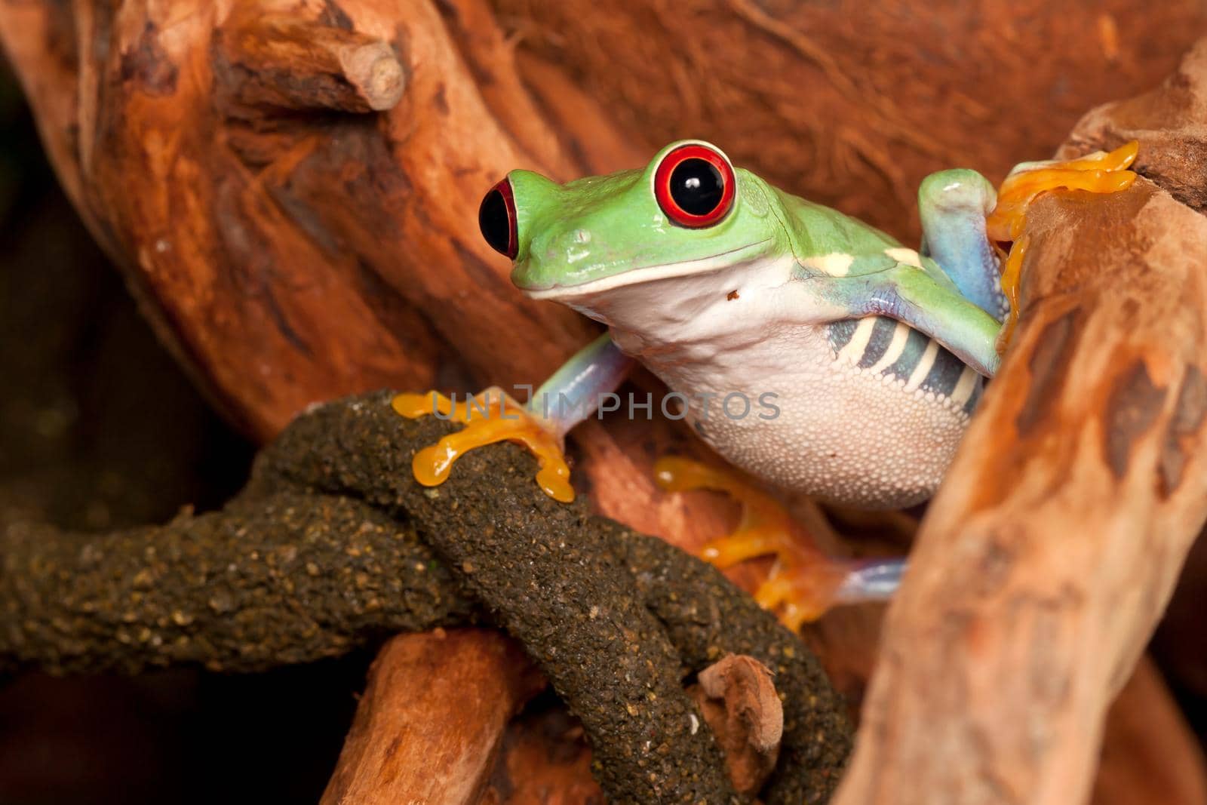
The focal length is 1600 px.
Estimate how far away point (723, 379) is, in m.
0.14
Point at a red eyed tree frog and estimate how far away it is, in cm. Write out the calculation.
Pixel: (769, 333)
Opposite edges: (401, 400), (993, 345)
Apparent span = √((993 − 401)² + (400 − 345)²) = 595 px
True span ≈ 5.2 cm
Depth = focal length × true span / apparent span = 1600 × 5.2 / 595 = 14.0 cm
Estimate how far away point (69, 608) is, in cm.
15.2
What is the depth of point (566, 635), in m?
0.13
